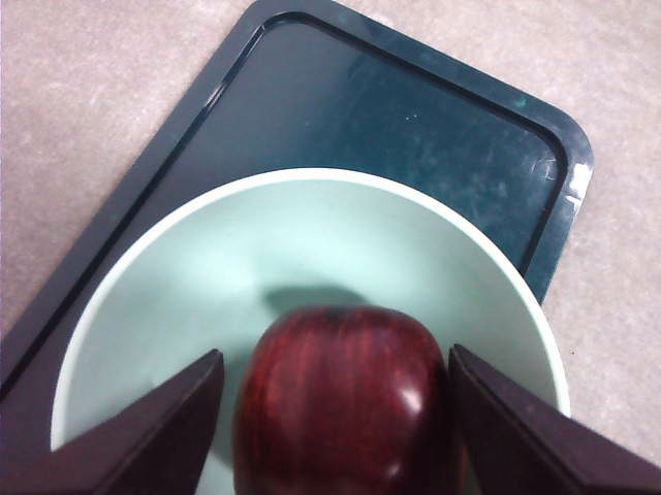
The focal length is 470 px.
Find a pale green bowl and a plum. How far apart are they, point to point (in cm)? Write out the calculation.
Pale green bowl: pixel (311, 237), depth ≈ 15.9 cm
Plum: pixel (345, 397), depth ≈ 10.1 cm
Gap across the image ≈ 3.7 cm
Depth gap = 15.9 - 10.1 = 5.8 cm
Distance = √(gap across the image² + depth gap²) = √(3.7² + 5.8²) = 6.9 cm
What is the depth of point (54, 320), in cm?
16.9
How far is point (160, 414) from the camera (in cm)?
8.9
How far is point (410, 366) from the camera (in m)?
0.11
